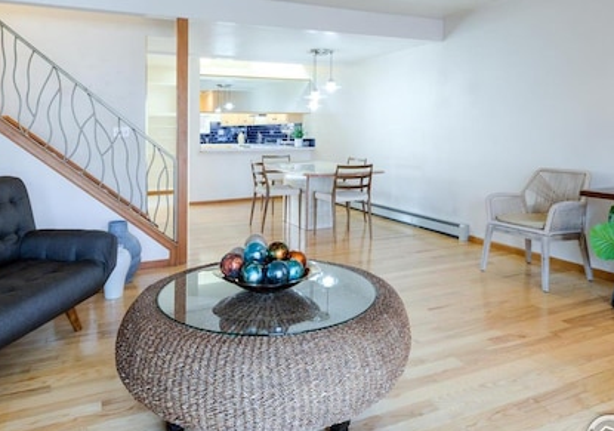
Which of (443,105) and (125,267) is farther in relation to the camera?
(443,105)

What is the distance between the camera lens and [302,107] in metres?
8.30

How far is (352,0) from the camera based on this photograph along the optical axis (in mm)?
4332

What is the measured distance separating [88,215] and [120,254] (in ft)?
1.93

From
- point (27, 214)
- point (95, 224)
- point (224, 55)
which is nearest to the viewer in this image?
point (27, 214)

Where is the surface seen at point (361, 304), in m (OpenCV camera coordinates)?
(0.21, 0.34, 1.89)

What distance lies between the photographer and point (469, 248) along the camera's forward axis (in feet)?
16.1

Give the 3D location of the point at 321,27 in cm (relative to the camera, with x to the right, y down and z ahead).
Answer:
(14, -186, 456)

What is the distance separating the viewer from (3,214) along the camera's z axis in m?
2.75

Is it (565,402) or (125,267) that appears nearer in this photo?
(565,402)

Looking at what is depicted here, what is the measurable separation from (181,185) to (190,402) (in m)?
2.89

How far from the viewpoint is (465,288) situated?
3621 millimetres

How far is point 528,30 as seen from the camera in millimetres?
4253

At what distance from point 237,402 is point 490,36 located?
443 cm

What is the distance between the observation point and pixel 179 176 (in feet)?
13.5

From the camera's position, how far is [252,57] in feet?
21.0

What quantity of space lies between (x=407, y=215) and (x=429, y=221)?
1.47ft

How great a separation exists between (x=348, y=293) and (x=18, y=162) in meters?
2.86

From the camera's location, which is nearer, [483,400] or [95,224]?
[483,400]

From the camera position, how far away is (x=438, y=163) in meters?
5.57

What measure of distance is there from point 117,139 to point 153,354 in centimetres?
393

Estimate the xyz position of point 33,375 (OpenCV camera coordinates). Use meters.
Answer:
(-1.31, 0.76, 2.31)

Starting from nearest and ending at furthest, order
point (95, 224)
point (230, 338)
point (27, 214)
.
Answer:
point (230, 338) → point (27, 214) → point (95, 224)
